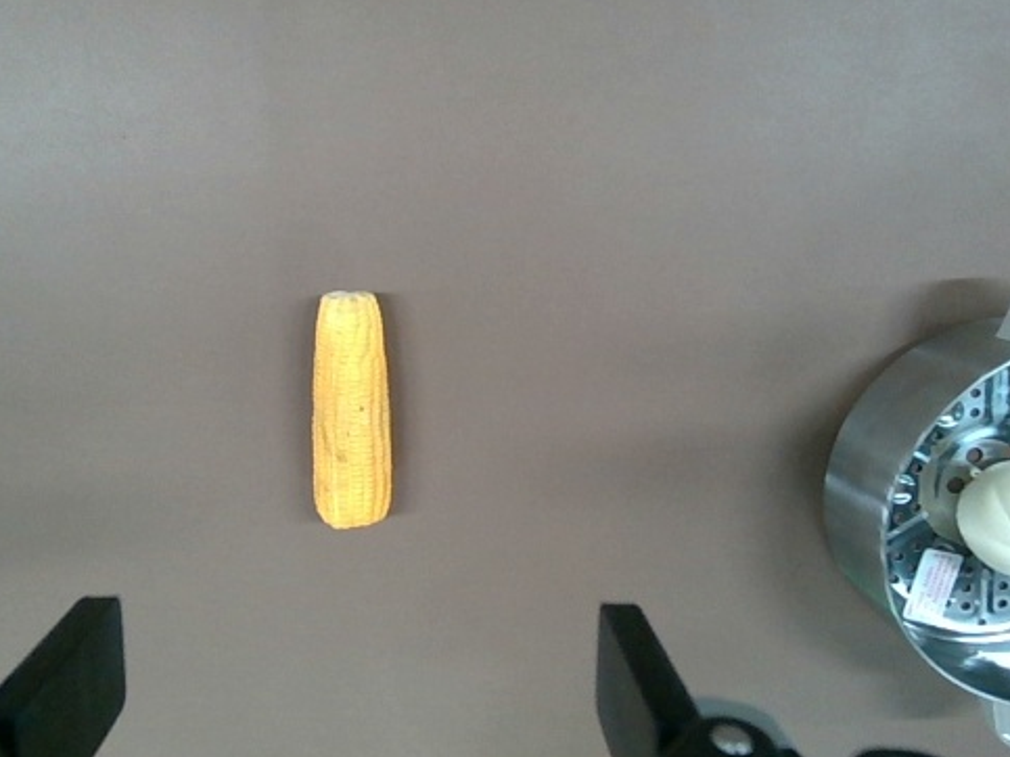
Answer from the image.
Distance between the perforated steel steamer bowl seen at x=910, y=427 and the corn seen at x=354, y=440 please
Use a full sentence. In the real scene, the perforated steel steamer bowl seen at x=910, y=427 and the corn seen at x=354, y=440 are separated by 33.6 centimeters, point to point.
In the real world, how long is the corn seen at x=354, y=440? Use a full sentence. A ruler laid along the corn seen at x=354, y=440 would read about 15.1 centimeters.
Teleop here, how wide is the corn seen at x=354, y=440 so I can set the jaws? Tell me briefly. The corn seen at x=354, y=440 has a width of 4.6 centimeters.
